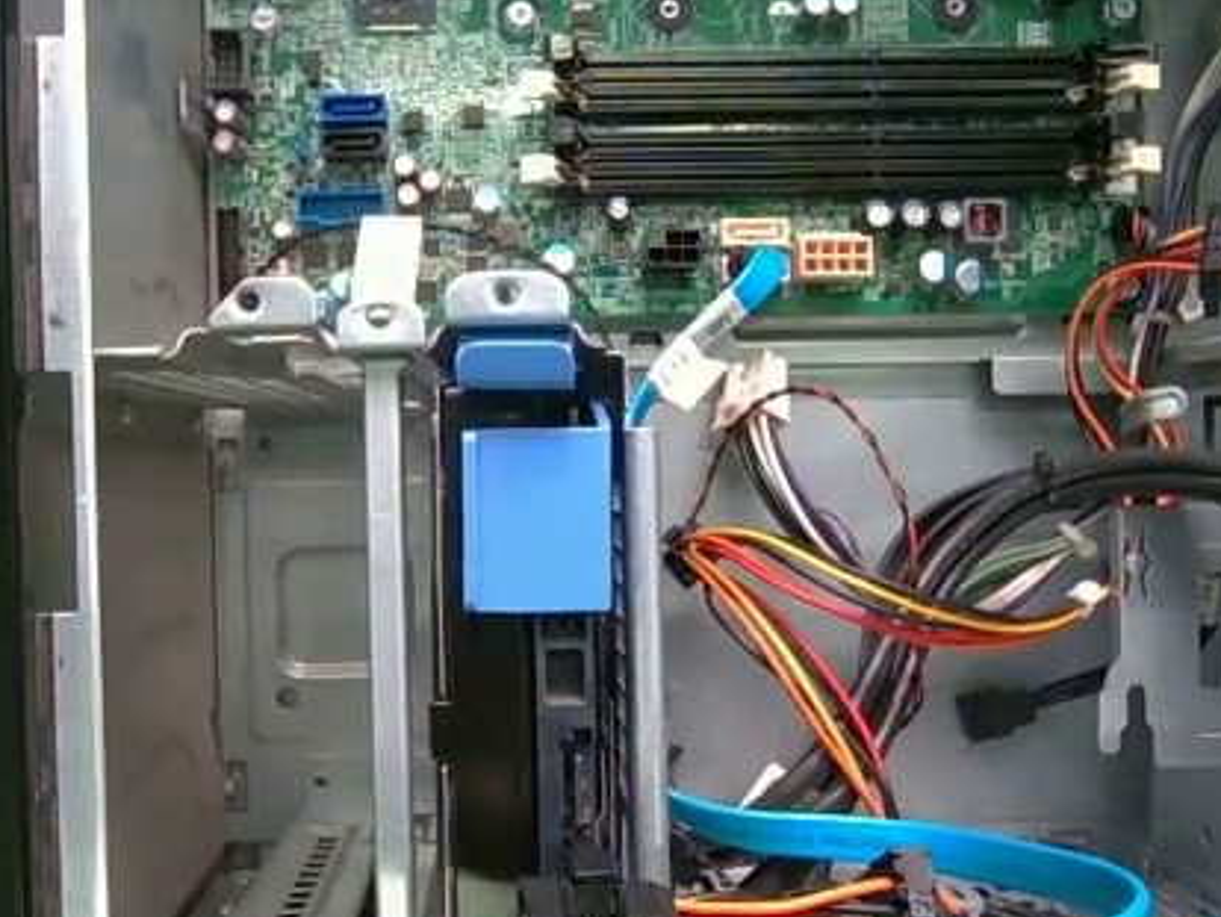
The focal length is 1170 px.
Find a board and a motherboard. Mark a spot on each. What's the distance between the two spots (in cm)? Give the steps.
Board: pixel (449, 51), depth ≈ 30.8 cm
Motherboard: pixel (611, 22), depth ≈ 30.8 cm
Gap in the image plane ≈ 4.4 cm
Depth gap = 30.8 − 30.8 = 0.0 cm
Distance = √(gap in the image plane² + depth gap²) = √(4.4² + 0.0²) = 4.4 cm
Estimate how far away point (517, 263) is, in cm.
30.7
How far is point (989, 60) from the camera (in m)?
0.303
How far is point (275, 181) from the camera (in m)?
0.307
